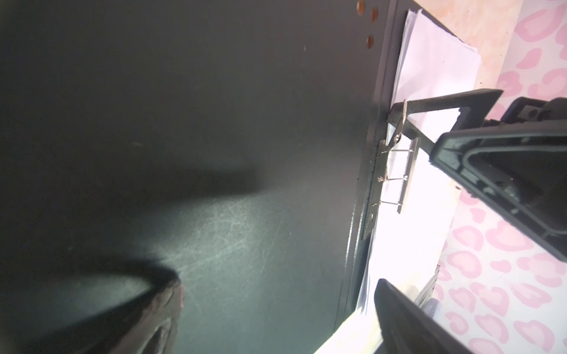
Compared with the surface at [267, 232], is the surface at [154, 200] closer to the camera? Yes.
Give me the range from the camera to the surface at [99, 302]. The camera sees the surface at [99, 302] at a depth of 77 millimetres.
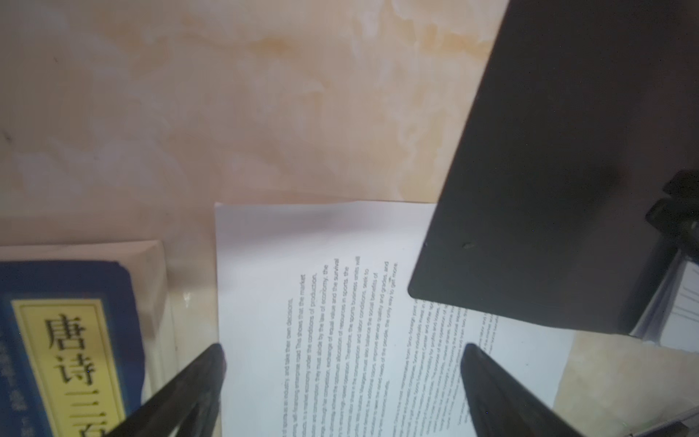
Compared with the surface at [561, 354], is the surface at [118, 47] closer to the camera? Yes.
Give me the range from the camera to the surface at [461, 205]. The camera sees the surface at [461, 205] at a depth of 152 millimetres.
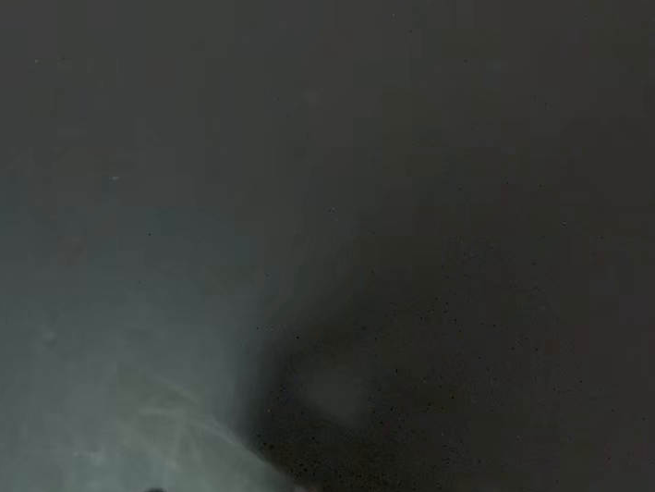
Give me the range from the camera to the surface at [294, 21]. The camera sees the surface at [294, 21] at a depth of 110 millimetres.
